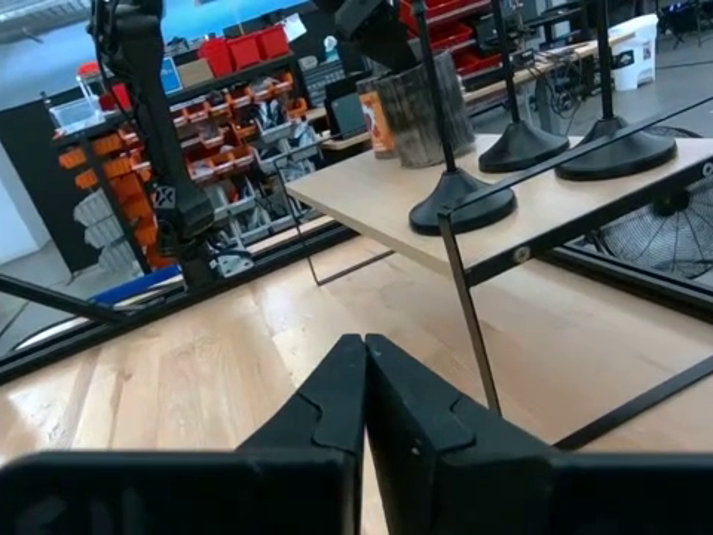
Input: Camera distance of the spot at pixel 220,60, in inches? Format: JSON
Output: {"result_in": 84}
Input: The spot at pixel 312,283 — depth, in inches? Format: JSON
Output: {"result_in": 27}
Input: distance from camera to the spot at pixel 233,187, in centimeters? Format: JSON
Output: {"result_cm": 233}
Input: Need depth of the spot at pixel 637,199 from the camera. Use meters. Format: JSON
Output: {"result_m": 0.28}
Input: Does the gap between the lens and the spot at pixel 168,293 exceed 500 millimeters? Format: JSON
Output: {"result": true}
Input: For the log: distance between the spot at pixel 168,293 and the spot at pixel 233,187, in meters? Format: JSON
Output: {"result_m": 1.67}
